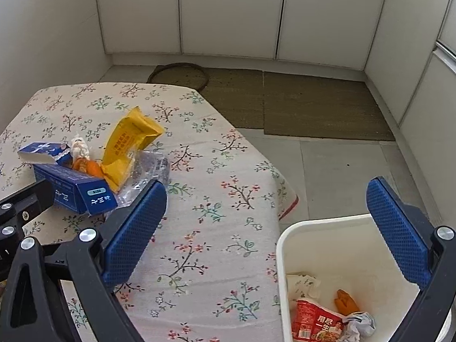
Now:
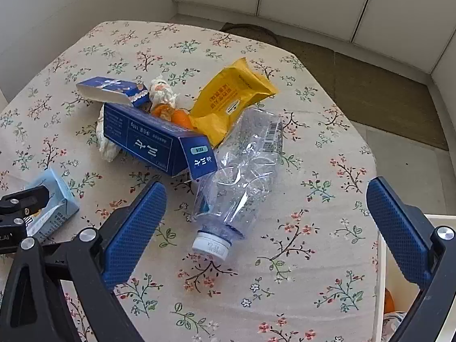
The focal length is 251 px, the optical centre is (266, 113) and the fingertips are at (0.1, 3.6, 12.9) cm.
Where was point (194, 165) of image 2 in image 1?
[91, 204]
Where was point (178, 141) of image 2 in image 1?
[76, 187]
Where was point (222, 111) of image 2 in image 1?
[124, 156]
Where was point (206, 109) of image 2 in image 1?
[113, 157]
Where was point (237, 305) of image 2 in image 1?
[148, 315]
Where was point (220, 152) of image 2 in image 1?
[121, 191]
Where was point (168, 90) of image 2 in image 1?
[83, 145]
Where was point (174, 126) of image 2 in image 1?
[80, 175]
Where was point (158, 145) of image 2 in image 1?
[67, 191]
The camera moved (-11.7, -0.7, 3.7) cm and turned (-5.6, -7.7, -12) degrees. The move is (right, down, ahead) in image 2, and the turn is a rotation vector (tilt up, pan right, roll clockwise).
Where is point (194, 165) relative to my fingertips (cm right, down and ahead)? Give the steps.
Match in image 1: (91, 204)
Lens distortion: too large to triangulate
Estimated depth ≈ 21.2 cm
Right of the camera ≈ -6.4 cm
Down from the camera ≈ 4.7 cm
From the fingertips = (right, down, depth) - fingertips = (-6.4, 4.7, 21.2) - (0.1, 3.6, 12.9) = (-6.5, 1.1, 8.3) cm
Is that point where the fingertips would close? no
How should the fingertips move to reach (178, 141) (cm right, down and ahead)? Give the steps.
Match in image 1: (76, 187)
Lens distortion: too large to triangulate
Estimated depth ≈ 20.7 cm
Right of the camera ≈ -7.6 cm
Down from the camera ≈ 2.5 cm
From the fingertips = (right, down, depth) - fingertips = (-7.6, 2.5, 20.7) - (0.1, 3.6, 12.9) = (-7.7, -1.1, 7.8) cm
Is that point where the fingertips would close? no
